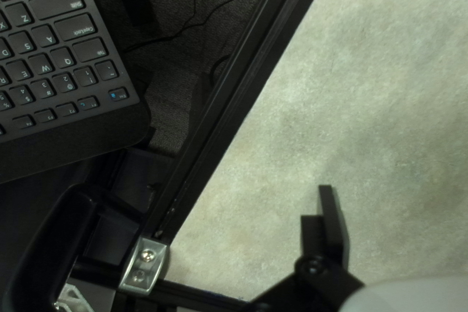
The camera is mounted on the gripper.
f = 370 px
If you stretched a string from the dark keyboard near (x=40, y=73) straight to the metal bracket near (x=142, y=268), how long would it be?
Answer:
8.1 in.
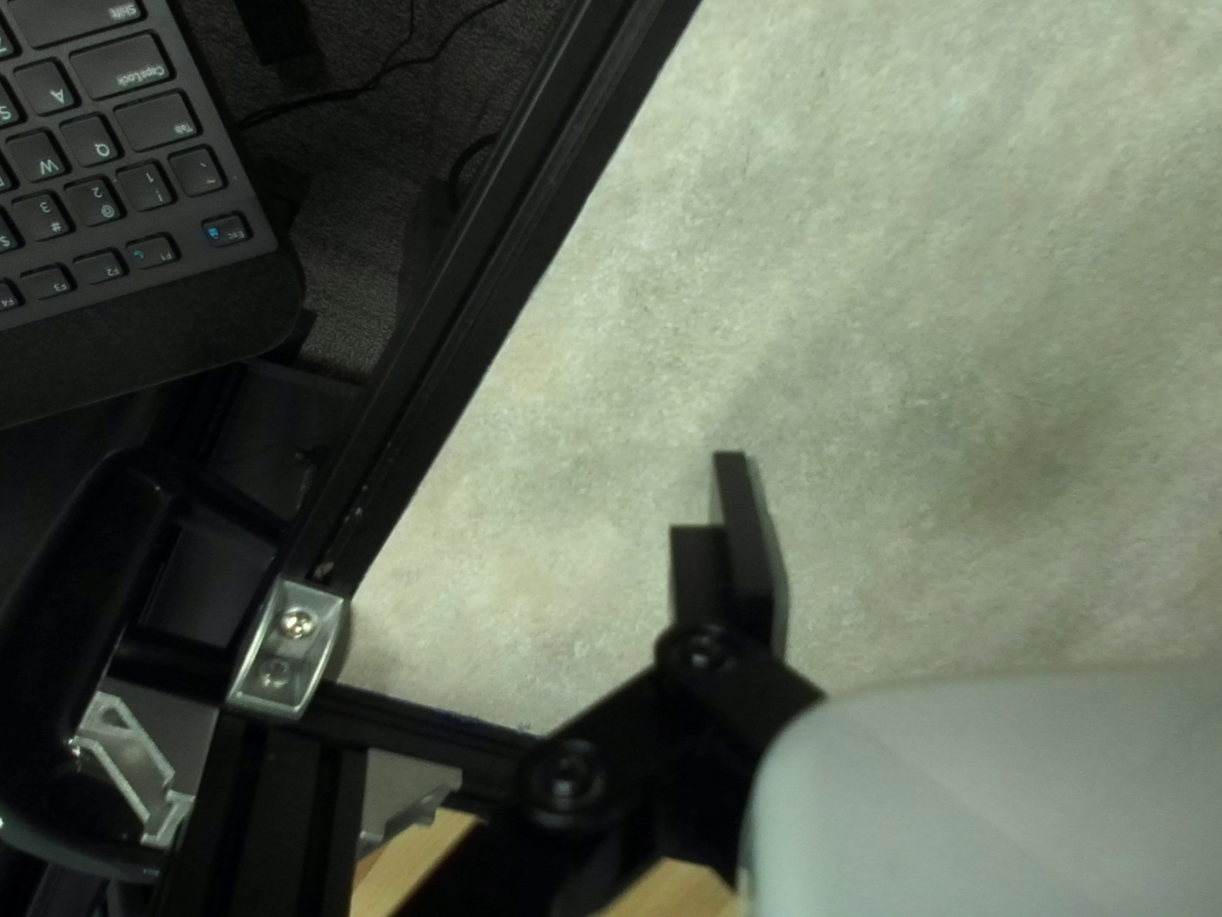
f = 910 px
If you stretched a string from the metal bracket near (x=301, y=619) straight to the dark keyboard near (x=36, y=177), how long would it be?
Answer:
7.9 in.
